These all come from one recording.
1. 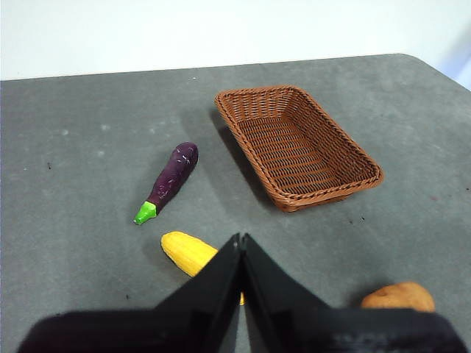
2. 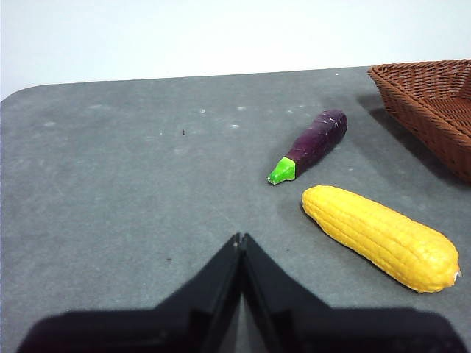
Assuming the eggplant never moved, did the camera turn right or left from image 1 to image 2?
Left
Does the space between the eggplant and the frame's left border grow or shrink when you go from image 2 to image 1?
Shrink
